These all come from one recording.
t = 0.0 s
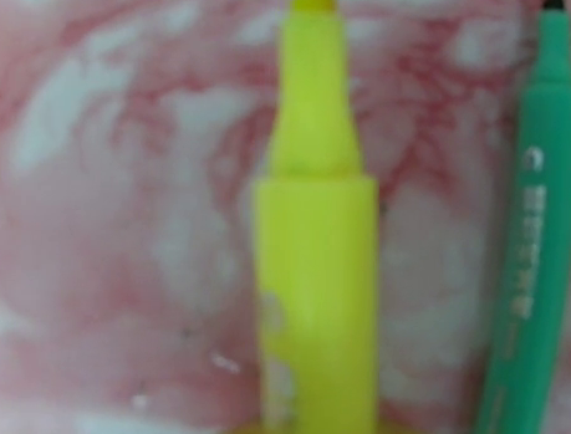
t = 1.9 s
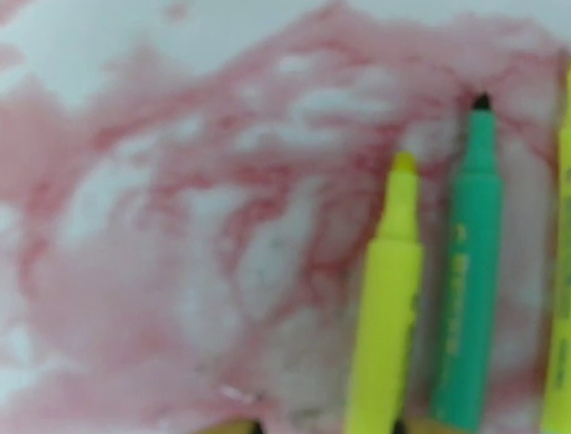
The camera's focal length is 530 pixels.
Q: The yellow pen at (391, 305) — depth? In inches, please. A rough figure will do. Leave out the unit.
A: 5
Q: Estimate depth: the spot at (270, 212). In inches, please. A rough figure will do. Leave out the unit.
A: 6
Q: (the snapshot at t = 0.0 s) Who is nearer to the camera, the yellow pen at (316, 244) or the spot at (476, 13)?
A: yellow pen at (316, 244)
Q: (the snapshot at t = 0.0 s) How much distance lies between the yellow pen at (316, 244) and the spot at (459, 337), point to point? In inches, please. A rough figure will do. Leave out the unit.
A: 3
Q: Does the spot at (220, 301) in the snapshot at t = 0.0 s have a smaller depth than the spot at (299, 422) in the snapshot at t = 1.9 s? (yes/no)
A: Yes.
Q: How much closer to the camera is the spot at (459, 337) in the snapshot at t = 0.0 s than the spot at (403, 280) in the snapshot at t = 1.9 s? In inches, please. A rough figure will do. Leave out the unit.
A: 1
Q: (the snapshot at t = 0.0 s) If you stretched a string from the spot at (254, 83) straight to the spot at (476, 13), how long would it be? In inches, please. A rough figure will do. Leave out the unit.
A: 2
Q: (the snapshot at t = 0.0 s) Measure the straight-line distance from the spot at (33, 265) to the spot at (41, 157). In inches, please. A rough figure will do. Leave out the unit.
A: 1
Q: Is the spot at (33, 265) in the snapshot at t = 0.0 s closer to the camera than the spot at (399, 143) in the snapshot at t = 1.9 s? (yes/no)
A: Yes.
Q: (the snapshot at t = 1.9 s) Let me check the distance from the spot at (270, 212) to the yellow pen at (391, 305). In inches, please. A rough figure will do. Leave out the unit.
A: 2
